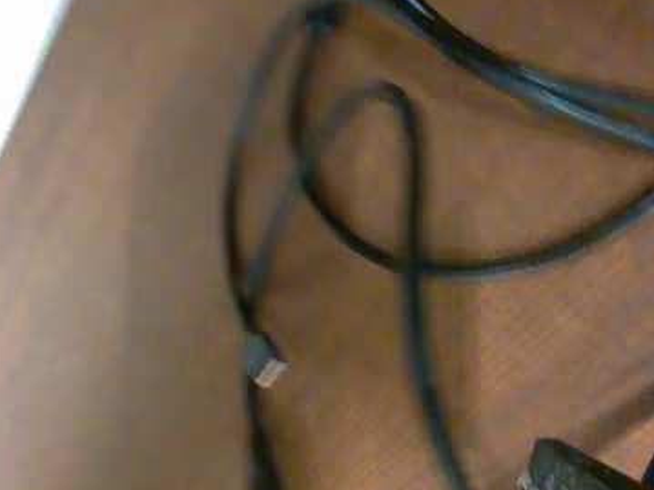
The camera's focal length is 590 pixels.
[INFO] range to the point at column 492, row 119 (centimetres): 23
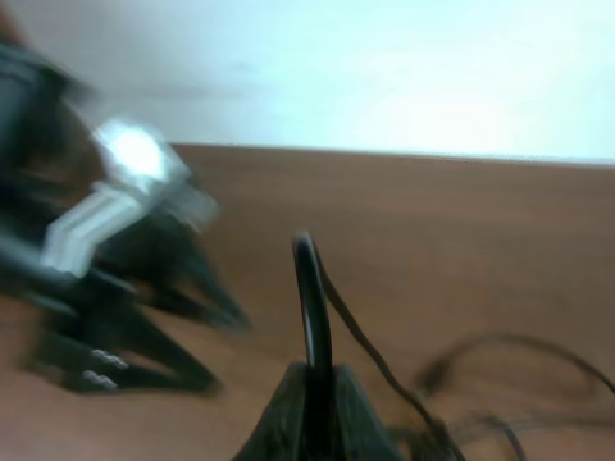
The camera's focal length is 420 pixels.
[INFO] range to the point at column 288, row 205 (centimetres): 71
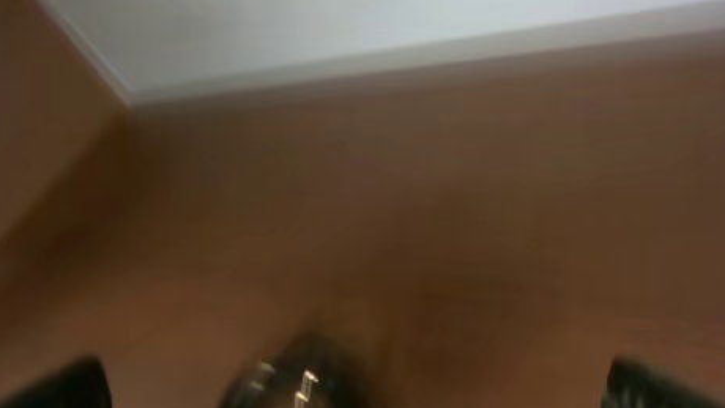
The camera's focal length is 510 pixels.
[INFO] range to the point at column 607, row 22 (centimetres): 63
